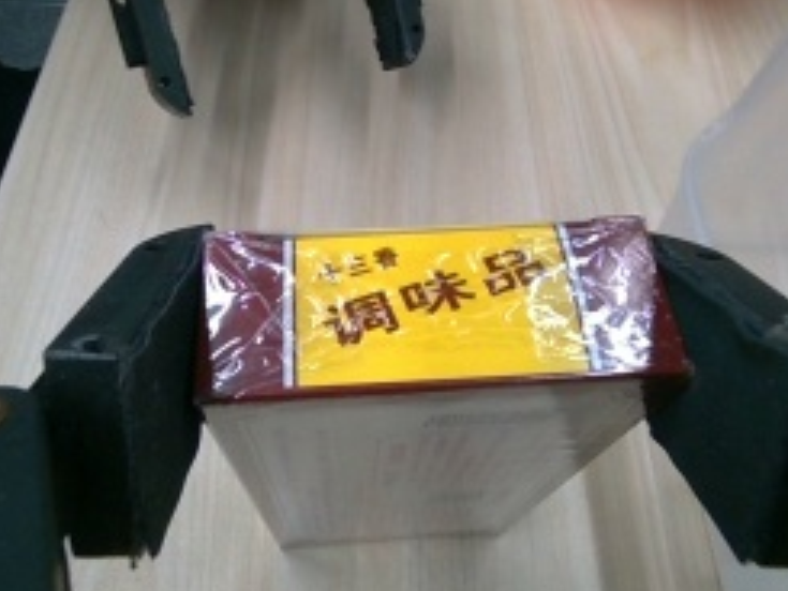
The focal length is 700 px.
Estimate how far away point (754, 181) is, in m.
0.211
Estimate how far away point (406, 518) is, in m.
0.153
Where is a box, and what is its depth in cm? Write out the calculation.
Location: (432, 364)
Edges: (200, 390), (685, 374)
Span in pixels = sqrt((685 - 200)^2 + (390 - 374)^2) = 485 px
Real span: about 5.4 cm
Distance from the camera = focal length * real span / span in pixels = 700 * 5.4 / 485 = 7.8 cm
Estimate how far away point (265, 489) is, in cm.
10.9
